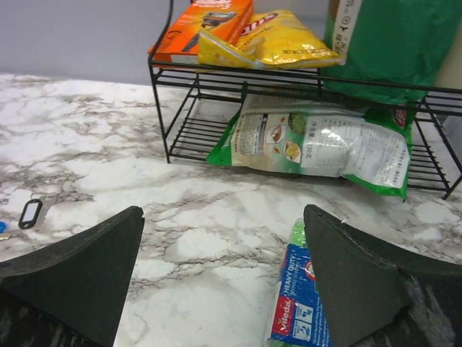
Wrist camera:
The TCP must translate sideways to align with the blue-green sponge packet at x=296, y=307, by 6 cm to the right.
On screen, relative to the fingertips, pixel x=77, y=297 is lower.
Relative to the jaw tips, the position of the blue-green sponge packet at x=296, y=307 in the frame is lower.
